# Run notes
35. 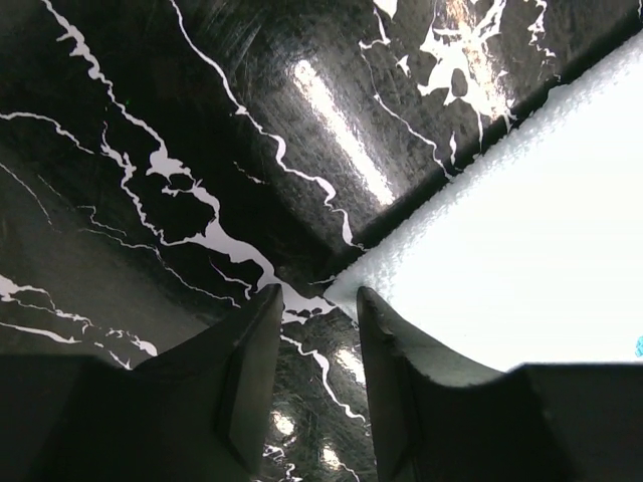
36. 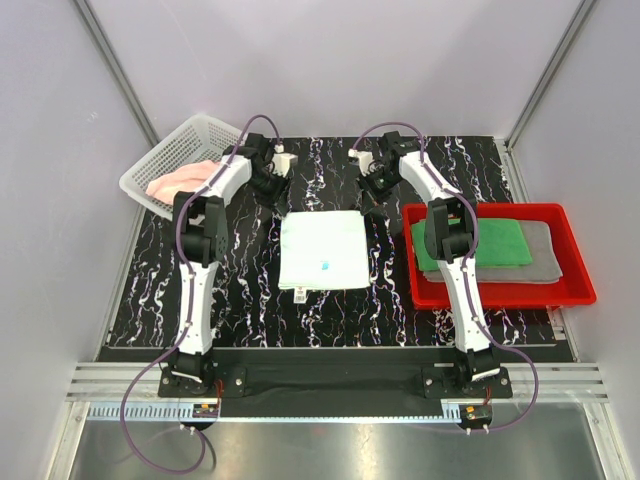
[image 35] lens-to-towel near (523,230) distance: 6.4 in.
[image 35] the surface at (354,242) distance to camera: 6.0 in.
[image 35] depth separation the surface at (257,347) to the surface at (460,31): 1.1 in.
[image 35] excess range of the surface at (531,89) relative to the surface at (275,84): 1.0 in.
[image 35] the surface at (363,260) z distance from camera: 6.1 in.
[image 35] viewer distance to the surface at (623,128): 6.0 in.
